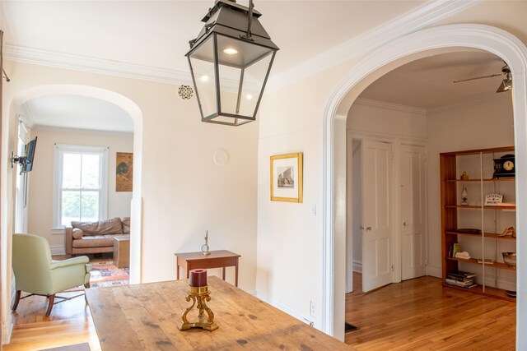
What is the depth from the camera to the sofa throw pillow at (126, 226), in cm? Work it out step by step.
Opposite edges: (126, 217), (126, 233)
Actual size across the line of sight ~ 36.8 cm
Apparent size = 233 - 217 = 16 px
Focal length ~ 370 px
Depth = focal length * actual size / apparent size = 370 * 36.8 / 16 = 851.0 cm
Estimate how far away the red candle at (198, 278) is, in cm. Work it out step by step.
Opposite edges: (198, 269), (198, 287)
Actual size across the line of sight ~ 7.6 cm
Apparent size = 287 - 269 = 18 px
Depth = focal length * actual size / apparent size = 370 * 7.6 / 18 = 156.2 cm
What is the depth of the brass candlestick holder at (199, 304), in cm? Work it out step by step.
Opposite edges: (206, 285), (206, 330)
Actual size across the line of sight ~ 19.5 cm
Apparent size = 330 - 285 = 45 px
Depth = focal length * actual size / apparent size = 370 * 19.5 / 45 = 160.3 cm
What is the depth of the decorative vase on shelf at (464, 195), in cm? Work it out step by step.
Opposite edges: (464, 186), (464, 205)
Actual size across the line of sight ~ 29.3 cm
Apparent size = 205 - 186 = 19 px
Depth = focal length * actual size / apparent size = 370 * 29.3 / 19 = 570.6 cm
